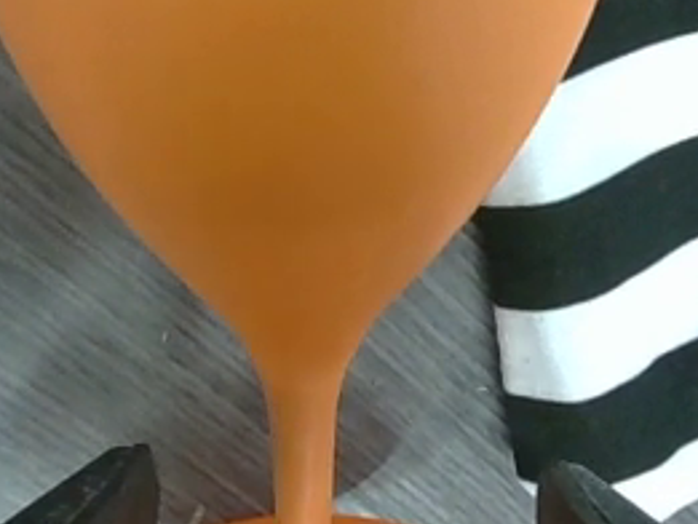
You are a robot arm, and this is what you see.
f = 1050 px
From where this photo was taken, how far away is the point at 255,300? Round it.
Approx. 12 cm.
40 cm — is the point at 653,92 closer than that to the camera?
Yes.
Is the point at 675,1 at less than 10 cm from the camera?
No.
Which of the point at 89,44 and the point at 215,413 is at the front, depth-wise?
The point at 89,44.
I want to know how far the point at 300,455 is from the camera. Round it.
Approx. 15 cm.
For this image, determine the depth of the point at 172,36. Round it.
Approx. 10 cm.
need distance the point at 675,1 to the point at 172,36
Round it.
Approx. 11 cm.
